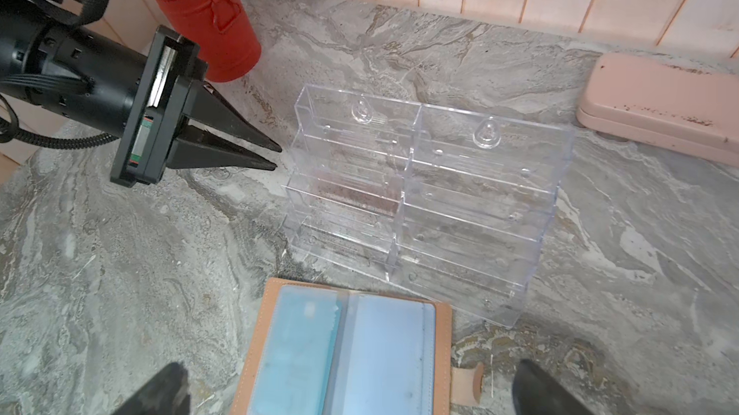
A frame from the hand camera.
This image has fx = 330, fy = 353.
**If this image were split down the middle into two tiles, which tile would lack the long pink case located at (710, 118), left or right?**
Left

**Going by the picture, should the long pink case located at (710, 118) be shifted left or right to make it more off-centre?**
Right

